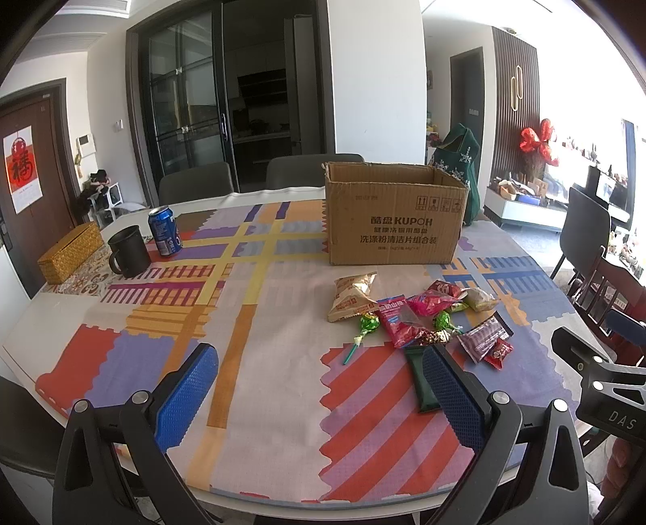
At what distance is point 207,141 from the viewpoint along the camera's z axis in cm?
147.7

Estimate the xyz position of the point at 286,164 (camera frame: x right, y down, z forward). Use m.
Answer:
(-0.120, -0.399, 0.834)

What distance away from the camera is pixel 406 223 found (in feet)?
1.204

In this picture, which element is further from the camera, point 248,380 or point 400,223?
point 400,223

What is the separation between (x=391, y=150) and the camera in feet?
4.570

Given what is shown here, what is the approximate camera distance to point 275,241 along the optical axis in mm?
514

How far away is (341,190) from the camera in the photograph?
0.341 m

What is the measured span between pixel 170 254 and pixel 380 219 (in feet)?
1.484

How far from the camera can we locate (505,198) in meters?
1.803

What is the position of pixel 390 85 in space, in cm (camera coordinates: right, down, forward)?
(42.4, -114.3, 113.4)

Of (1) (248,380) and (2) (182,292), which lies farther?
(2) (182,292)

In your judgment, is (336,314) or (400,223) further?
(400,223)

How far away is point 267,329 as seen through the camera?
1.036ft

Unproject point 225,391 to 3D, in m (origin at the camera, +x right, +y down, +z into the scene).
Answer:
(-0.105, 0.130, 0.239)

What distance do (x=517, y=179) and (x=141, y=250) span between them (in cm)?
302.5

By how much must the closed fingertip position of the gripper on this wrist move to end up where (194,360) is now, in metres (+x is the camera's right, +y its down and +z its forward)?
(-0.052, 0.001, -0.041)

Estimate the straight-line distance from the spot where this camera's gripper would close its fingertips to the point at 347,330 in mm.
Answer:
186

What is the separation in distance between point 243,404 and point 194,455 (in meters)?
0.082

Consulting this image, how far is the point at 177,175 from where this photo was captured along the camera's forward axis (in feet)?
2.957

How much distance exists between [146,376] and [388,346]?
315 millimetres

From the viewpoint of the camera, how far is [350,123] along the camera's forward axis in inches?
51.23

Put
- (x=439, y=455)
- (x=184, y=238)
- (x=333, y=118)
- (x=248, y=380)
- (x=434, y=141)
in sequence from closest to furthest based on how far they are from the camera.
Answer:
(x=439, y=455) < (x=248, y=380) < (x=184, y=238) < (x=333, y=118) < (x=434, y=141)

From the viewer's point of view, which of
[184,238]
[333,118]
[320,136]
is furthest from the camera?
[320,136]

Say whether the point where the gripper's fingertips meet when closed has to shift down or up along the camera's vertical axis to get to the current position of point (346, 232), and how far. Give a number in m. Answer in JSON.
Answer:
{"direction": "up", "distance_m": 0.101}

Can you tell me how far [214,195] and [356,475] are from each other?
3.386 ft

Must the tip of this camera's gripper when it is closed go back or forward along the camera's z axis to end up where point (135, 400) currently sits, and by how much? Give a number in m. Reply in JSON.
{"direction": "back", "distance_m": 0.072}

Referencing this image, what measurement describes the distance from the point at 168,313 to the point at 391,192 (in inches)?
15.46
